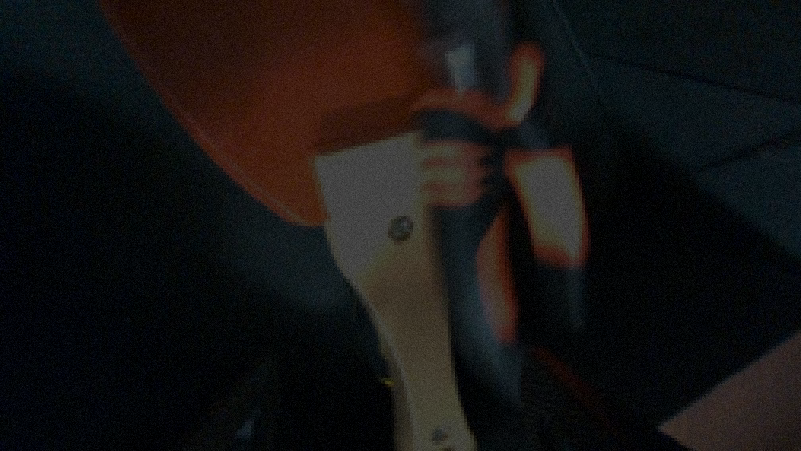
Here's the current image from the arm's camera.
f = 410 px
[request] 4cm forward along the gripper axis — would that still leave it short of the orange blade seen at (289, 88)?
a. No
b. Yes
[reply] a.
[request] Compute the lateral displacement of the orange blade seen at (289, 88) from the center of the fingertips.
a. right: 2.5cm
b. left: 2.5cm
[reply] b.
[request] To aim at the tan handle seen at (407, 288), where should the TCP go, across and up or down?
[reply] right: 0.3cm; up: 0.5cm
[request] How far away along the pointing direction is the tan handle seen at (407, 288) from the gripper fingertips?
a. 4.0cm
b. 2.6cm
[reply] b.
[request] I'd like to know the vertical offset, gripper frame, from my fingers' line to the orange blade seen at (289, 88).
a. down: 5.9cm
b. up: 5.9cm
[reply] b.
